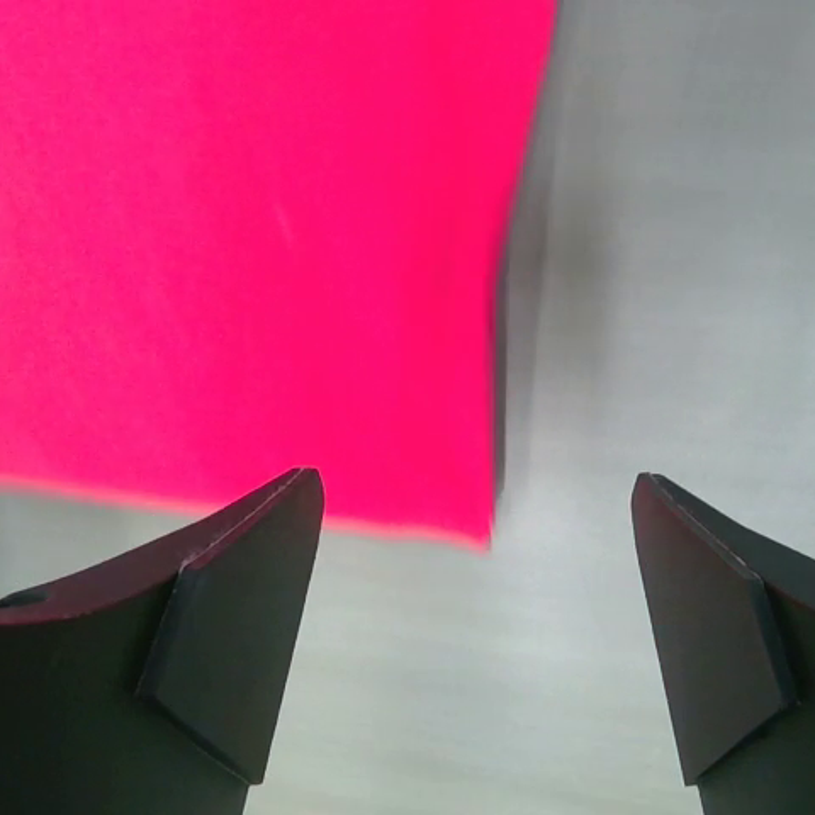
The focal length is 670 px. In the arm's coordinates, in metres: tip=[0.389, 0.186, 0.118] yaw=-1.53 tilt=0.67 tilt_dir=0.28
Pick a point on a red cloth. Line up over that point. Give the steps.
Red cloth: pixel (223, 213)
Where the gripper would land: (523, 400)
Error right in the image: about -0.107 m
Error up in the image: about 0.064 m
Image right, in the arm's axes = (cos(yaw), sin(yaw)) = (cos(-1.53), sin(-1.53)) = (0.041, -0.999)
Image up, in the arm's axes = (-sin(yaw), cos(yaw)) = (0.999, 0.041)
Move = error right * image right + error up * image up = -0.107 * (0.041, -0.999) + 0.064 * (0.999, 0.041) = (0.060, 0.110) m
Goal = tip + move = (0.389, 0.186) + (0.060, 0.110) = (0.449, 0.296) m
Distance to move = sqrt(0.060^2 + 0.110^2) = 0.125 m
Already lined up (within 0.02 m)? 0.125 >= 0.02, so no
